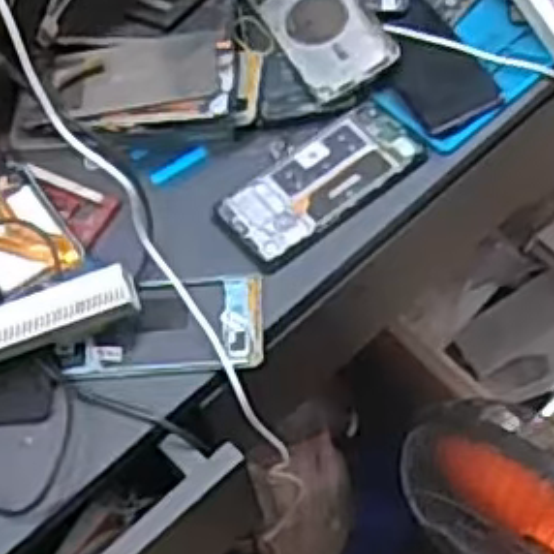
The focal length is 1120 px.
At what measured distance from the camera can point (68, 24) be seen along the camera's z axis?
0.91m

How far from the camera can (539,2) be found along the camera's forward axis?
859mm

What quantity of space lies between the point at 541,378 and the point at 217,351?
2.047ft

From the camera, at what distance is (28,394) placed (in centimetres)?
77.3

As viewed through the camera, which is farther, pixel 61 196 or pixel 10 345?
pixel 61 196

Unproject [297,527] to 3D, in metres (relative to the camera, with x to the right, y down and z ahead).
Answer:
(0.023, 0.272, 1.226)

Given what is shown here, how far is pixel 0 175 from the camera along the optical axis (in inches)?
33.69

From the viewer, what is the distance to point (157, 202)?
2.784 ft

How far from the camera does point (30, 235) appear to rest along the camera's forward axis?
2.714 ft

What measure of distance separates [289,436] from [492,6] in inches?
21.64

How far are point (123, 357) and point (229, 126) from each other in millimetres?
198

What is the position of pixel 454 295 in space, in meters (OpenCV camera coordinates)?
(0.215, 0.022, 1.349)

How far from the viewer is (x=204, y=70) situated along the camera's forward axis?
87.1 centimetres

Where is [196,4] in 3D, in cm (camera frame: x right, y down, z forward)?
(-6.5, -22.0, 91.2)

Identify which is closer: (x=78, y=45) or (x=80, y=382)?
(x=80, y=382)

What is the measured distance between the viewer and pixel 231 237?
82.4 cm

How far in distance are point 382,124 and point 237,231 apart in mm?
143

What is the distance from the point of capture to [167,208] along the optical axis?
84.6 centimetres

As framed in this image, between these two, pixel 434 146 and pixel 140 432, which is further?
pixel 434 146

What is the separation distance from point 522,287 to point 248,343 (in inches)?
26.34

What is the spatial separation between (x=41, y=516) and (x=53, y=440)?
50 millimetres
